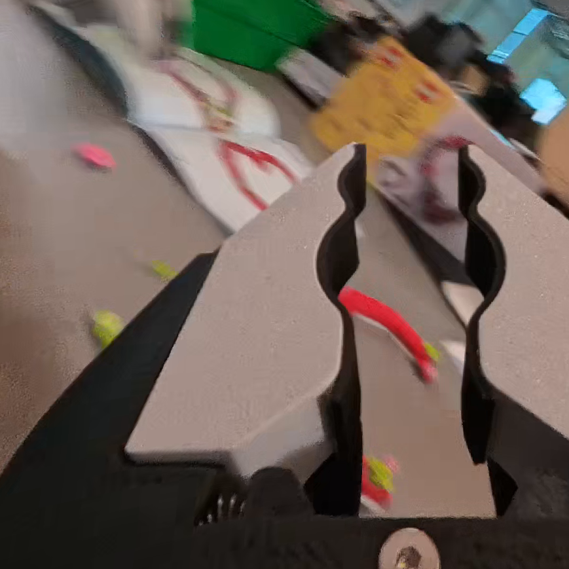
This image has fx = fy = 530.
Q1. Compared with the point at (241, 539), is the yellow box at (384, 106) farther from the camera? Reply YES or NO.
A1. YES

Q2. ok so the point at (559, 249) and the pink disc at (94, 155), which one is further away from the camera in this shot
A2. the pink disc at (94, 155)

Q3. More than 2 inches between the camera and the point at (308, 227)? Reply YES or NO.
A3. YES

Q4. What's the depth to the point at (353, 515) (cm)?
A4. 25.7 centimetres

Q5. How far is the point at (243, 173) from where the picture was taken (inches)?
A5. 16.1 inches

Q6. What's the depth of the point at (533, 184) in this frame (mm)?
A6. 549 millimetres

